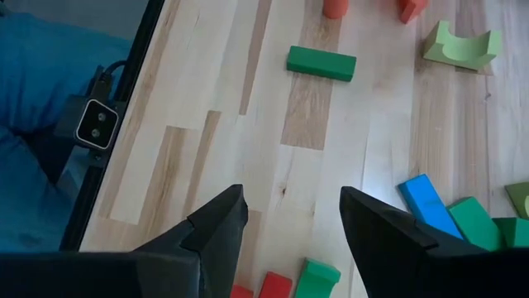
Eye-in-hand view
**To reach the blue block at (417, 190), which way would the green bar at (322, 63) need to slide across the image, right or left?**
Right

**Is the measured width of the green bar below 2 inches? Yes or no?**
Yes

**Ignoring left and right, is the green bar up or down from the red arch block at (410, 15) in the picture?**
Down

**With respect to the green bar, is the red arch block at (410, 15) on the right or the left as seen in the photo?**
Right

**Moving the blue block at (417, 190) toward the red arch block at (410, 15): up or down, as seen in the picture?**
Up

